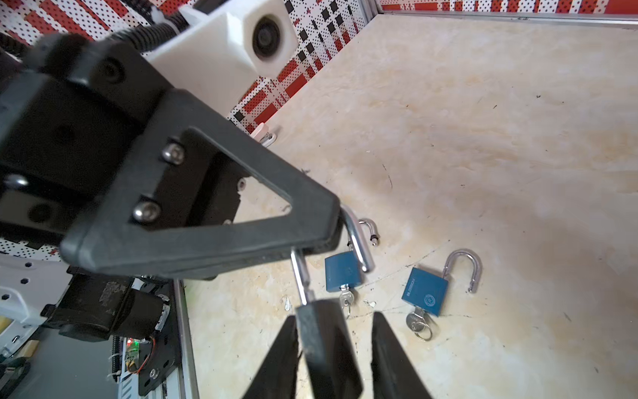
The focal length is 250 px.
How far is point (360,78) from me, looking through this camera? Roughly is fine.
0.53m.

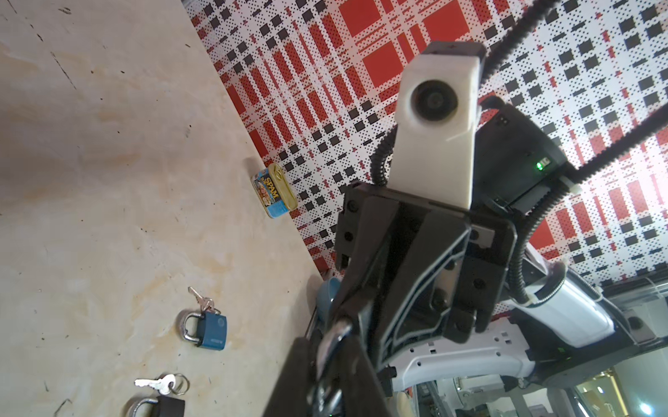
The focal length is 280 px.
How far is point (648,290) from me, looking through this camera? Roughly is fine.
0.63m.

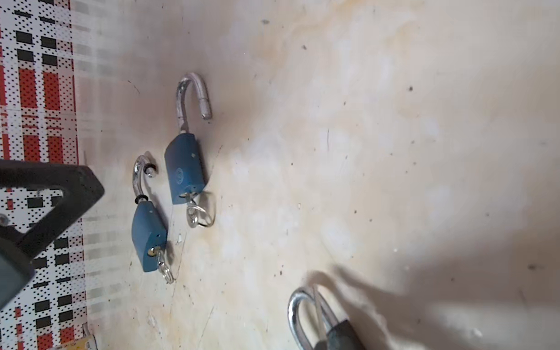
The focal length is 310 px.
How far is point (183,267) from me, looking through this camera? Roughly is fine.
0.25m.

